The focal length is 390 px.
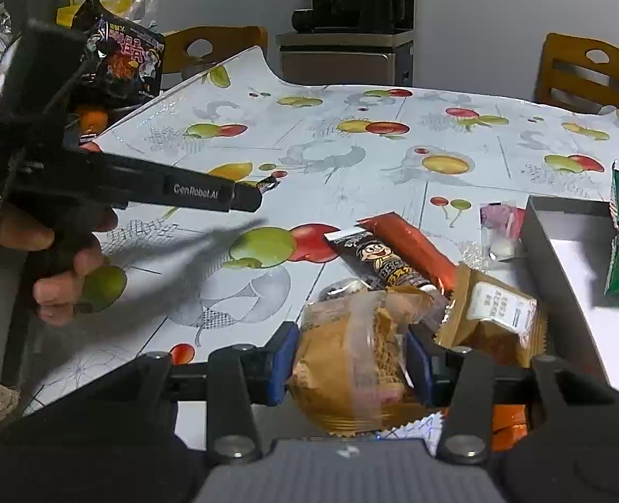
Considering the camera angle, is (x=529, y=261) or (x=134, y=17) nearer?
(x=529, y=261)

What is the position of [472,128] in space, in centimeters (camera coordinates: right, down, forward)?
(23.5, -18.0, 51.8)

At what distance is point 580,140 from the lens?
0.482m

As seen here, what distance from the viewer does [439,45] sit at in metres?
1.309

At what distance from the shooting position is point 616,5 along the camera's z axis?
0.882 metres

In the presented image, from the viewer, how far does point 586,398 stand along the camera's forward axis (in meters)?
0.065

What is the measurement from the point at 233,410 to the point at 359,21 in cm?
149.5

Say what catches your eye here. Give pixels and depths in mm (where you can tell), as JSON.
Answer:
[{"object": "orange bar", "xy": [416, 246], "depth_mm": 272}, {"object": "pink wrapped sweet", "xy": [500, 225], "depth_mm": 302}, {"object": "clear-wrapped yellow cake", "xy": [353, 360]}, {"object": "black noodle bag", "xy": [129, 57], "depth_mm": 603}, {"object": "grey open box", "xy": [545, 249], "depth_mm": 222}, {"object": "dark cartoon bar", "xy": [382, 262], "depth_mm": 260}]

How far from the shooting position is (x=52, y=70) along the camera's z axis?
13.0cm

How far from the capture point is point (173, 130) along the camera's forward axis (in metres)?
0.551

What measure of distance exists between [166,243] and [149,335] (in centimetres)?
10.9

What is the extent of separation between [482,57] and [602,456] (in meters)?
1.573

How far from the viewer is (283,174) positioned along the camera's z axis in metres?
0.421

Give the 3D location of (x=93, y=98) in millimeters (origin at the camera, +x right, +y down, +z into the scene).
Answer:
(-391, -263, 583)

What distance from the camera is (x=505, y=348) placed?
7.24 inches

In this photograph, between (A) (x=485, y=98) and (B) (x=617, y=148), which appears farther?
(A) (x=485, y=98)

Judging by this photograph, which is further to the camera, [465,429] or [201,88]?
[201,88]

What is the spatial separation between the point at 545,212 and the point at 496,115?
38.2 centimetres
